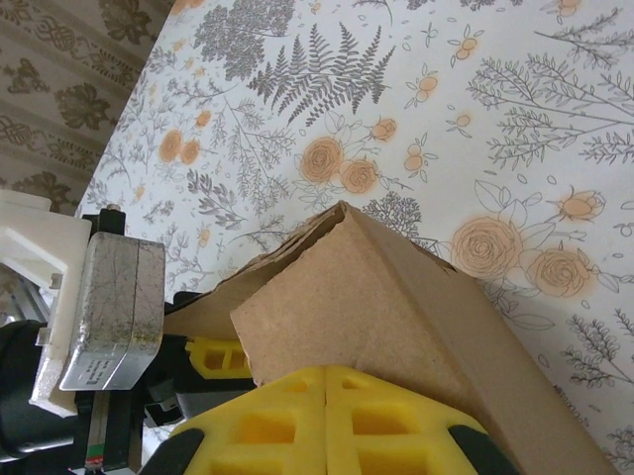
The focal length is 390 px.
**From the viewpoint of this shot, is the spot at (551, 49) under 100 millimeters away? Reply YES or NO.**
NO

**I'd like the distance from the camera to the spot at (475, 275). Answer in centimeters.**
23.3 centimeters

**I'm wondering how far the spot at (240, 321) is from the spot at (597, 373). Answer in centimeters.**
18.4 centimeters

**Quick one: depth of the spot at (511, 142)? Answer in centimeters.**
23.9 centimeters

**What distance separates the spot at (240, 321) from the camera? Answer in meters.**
0.120 meters

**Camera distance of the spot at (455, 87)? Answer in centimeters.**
26.8 centimeters

